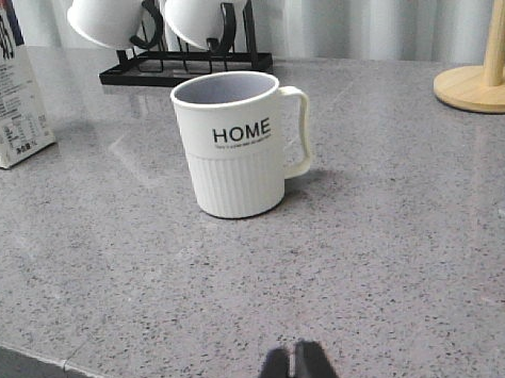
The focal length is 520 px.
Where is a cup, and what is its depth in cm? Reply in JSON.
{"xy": [227, 112], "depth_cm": 36.7}
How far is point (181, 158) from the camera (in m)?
0.534
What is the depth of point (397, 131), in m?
0.548
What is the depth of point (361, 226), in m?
0.405
